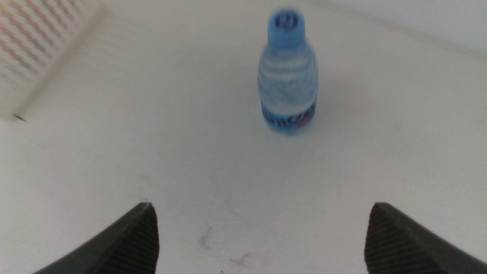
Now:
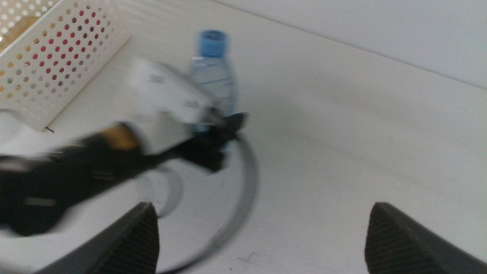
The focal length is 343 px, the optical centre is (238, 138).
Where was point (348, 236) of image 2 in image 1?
[350, 234]
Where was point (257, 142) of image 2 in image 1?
[250, 131]
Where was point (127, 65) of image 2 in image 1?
[104, 44]
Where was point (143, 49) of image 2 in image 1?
[122, 25]
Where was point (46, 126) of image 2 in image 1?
[16, 114]
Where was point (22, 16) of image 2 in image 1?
out of view
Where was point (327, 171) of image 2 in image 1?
[327, 163]
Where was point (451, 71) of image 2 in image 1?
[463, 48]
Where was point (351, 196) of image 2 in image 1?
[353, 190]
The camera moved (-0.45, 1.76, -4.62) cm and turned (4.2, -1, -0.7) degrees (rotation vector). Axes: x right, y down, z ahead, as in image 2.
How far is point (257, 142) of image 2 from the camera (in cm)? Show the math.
In image 1: (250, 131)
Lens distortion: small
Without the rotation = (250, 131) rotated by (-4.2, 1, 0.7) degrees = (256, 156)
Parallax in y = 156 - 142 = 14 px
Pixels from centre = 156 - 138 = 18 px
Depth = (focal length * move down - pixels from centre * move ahead) / parallax = (343 * 1.76 - 18 * (-4.62)) / 14 = (603.68 - (-83.16)) / 14 = 686.84 / 14 = 49.1 cm
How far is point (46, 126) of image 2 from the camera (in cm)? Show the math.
In image 1: (16, 114)
Lens distortion: small
Without the rotation = (16, 114) rotated by (-4.2, 1, 0.7) degrees = (25, 137)
Parallax in x = 25 - 46 = -21 px
Pixels from centre = 25 - 238 = -213 px
Depth = (focal length * move right - pixels from centre * move ahead) / parallax = (343 * (-0.45) - (-213) * (-4.62)) / (-21) = (-154.35 - 984.06) / (-21) = -1138.41 / (-21) = 54.2 cm
